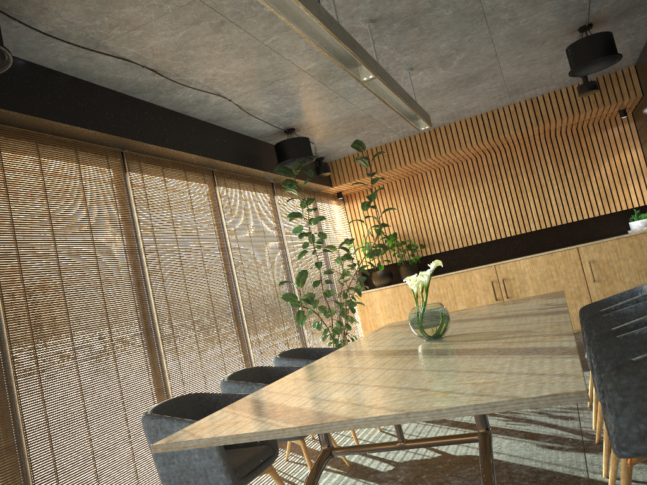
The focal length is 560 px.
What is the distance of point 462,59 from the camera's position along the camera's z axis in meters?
5.92

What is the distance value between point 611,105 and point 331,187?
14.0 feet

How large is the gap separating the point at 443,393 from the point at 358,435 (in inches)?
134

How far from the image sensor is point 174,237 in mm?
5488

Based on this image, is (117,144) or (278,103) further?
(278,103)

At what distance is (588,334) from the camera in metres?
3.88

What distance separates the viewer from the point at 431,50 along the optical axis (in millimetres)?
5498

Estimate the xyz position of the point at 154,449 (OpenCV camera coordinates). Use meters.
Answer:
(-0.75, 0.92, 2.49)

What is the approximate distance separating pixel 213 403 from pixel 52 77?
2.69 metres

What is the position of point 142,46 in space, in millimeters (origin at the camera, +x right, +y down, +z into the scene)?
(-1348, -1461, 4172)

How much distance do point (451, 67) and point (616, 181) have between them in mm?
4211

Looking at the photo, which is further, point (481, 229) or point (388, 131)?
point (481, 229)

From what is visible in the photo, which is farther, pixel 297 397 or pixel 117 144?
pixel 117 144

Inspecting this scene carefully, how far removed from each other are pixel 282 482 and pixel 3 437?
1.76 meters

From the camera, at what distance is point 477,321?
14.7ft

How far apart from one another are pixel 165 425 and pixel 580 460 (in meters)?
2.65

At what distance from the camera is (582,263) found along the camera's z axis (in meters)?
8.35

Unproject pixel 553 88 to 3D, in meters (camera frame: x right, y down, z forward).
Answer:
(3.22, -2.16, 7.84)

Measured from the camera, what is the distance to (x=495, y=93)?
7.48 metres

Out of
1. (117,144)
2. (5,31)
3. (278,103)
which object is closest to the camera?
(5,31)

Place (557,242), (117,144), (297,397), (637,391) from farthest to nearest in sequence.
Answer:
(557,242) > (117,144) > (297,397) > (637,391)

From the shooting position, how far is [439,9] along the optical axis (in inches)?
183

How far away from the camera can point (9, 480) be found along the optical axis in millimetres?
3422
